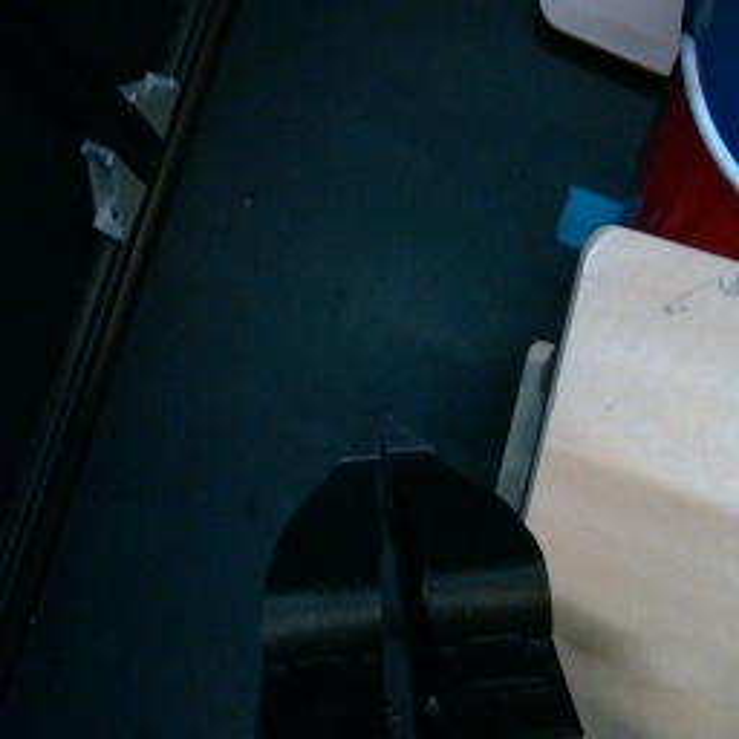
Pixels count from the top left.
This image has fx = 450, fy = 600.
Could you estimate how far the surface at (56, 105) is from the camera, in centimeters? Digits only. 25.9
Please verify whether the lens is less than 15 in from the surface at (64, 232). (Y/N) Y
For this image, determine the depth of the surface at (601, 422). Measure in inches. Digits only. 5.3
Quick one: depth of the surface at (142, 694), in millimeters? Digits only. 278
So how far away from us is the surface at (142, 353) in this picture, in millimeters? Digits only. 312
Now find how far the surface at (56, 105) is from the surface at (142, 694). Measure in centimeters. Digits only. 27.1
